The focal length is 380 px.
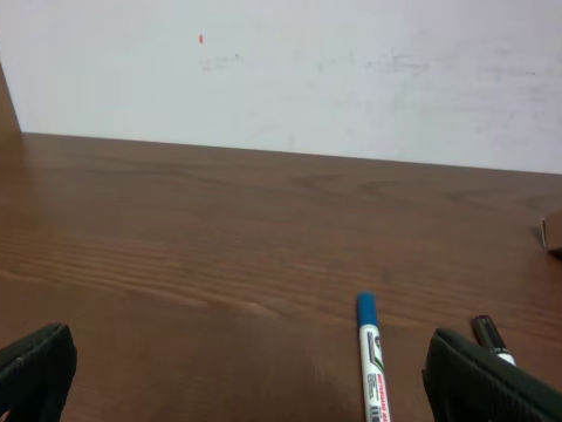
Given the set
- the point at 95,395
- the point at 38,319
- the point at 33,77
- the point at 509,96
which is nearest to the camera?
the point at 95,395

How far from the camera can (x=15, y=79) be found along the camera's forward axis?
0.640 metres

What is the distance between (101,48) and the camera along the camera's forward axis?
590 mm

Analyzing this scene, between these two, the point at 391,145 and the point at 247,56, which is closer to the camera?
the point at 247,56

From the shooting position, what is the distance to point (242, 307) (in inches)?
13.12

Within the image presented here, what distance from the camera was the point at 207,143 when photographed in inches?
25.57

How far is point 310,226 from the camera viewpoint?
449mm

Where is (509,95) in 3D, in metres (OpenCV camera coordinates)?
(0.312, -0.158, 0.546)

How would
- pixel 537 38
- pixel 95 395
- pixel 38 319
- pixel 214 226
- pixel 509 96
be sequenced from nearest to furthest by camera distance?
pixel 95 395 < pixel 38 319 < pixel 214 226 < pixel 537 38 < pixel 509 96

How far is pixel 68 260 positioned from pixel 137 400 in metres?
0.190

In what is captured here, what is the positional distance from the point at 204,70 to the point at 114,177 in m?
0.216

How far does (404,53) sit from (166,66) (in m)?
0.355

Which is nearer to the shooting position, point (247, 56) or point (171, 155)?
point (247, 56)

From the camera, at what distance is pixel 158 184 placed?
528 millimetres

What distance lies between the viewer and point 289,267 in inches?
15.12

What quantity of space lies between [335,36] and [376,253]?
315 millimetres

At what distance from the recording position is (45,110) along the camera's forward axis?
2.176 ft

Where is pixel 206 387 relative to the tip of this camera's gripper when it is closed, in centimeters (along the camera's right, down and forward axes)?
(-4.4, 9.1, 17.1)

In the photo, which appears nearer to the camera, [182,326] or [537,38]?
[182,326]

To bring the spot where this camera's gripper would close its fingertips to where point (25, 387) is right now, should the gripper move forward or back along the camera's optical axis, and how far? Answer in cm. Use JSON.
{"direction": "back", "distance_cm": 2.3}

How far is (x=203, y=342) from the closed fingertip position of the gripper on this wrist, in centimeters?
22.2

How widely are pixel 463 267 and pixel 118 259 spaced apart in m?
0.350

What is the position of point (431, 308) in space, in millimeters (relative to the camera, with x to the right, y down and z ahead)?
(131, 86, 345)

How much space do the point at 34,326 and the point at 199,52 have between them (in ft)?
1.451

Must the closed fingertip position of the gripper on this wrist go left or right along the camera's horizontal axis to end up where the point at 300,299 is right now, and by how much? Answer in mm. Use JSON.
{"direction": "right", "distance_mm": 26}

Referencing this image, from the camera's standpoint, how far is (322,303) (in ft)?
1.129

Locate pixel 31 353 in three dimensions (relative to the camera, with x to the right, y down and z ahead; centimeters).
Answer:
(-5.1, 2.9, 7.3)
